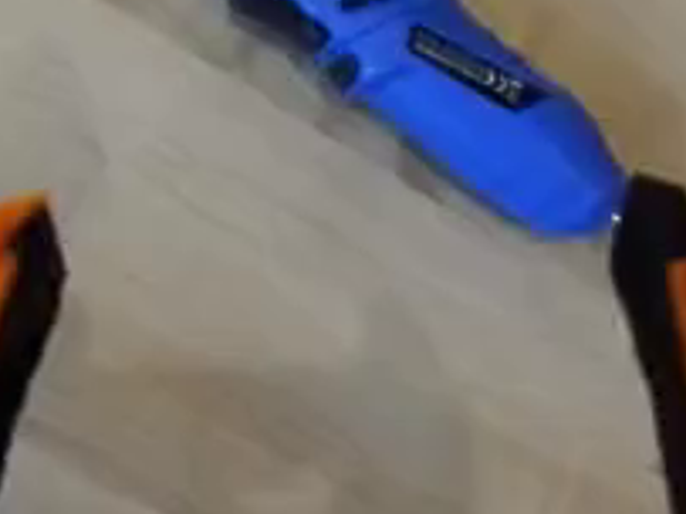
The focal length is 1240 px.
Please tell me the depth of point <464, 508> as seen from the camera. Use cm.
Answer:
Maybe 43.9 cm.
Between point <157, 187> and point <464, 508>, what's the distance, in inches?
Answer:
Estimated: 6.1 in.
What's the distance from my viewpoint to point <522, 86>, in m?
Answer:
Looks like 0.419 m.
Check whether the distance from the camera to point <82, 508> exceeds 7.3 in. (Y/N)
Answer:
Y
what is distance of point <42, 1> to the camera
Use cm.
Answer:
It's about 41.0 cm away.
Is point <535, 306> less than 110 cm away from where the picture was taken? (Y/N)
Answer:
Y
